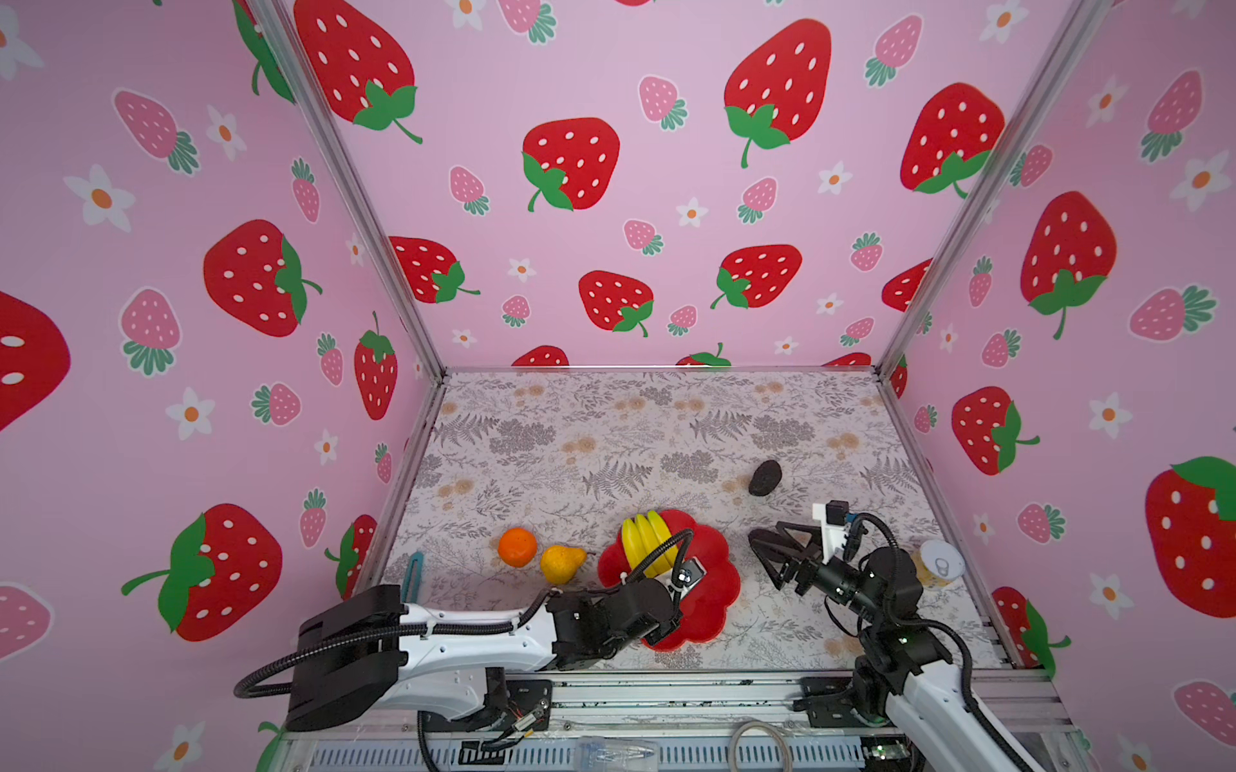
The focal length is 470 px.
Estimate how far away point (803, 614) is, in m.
0.850
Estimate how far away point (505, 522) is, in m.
0.972
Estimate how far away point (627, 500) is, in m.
0.999
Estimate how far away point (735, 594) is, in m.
0.828
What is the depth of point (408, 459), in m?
1.128
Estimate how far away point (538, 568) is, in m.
0.894
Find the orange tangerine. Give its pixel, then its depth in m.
(517, 547), 0.871 m
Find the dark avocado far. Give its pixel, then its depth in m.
(766, 477), 0.995 m
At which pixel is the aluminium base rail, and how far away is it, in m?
(552, 720), 0.745 m
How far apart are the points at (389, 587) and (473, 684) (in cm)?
23.9
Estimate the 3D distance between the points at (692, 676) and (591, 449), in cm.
50.6
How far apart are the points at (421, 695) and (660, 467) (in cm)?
63.0
